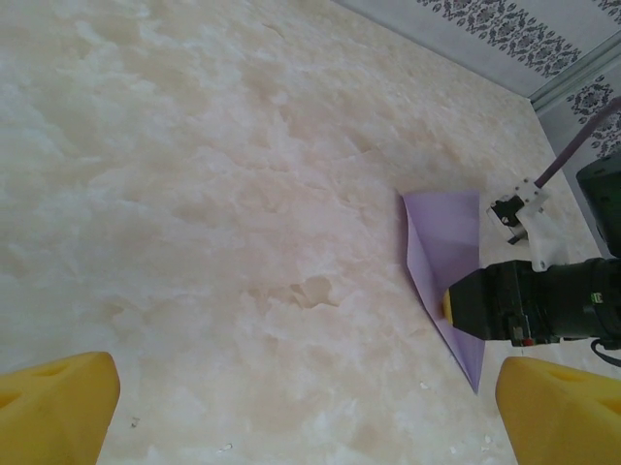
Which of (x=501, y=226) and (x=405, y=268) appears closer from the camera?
(x=501, y=226)

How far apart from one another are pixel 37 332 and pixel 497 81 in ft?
2.83

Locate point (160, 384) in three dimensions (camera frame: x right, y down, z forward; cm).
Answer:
(-8.6, 8.9, 22.8)

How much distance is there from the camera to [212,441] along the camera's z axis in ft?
0.75

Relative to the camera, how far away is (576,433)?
2.70 inches

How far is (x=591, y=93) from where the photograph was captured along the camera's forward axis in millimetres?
753

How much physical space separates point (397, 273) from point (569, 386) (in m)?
0.30

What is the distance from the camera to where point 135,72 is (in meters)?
0.31

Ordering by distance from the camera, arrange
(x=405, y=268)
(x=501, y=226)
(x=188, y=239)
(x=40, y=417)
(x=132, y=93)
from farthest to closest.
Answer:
(x=405, y=268) → (x=501, y=226) → (x=132, y=93) → (x=188, y=239) → (x=40, y=417)

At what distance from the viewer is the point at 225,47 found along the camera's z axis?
0.38 meters

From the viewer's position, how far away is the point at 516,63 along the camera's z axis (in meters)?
0.74

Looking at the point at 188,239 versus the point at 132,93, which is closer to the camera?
the point at 188,239

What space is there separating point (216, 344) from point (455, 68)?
622mm

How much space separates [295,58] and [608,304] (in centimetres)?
37.2

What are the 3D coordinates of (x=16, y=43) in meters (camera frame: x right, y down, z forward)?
(-0.206, -0.139, 0.271)

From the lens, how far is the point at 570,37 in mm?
700

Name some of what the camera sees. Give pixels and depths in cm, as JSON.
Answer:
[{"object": "paper plane", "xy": [441, 237], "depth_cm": 42.1}]

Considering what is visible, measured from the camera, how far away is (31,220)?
229 mm
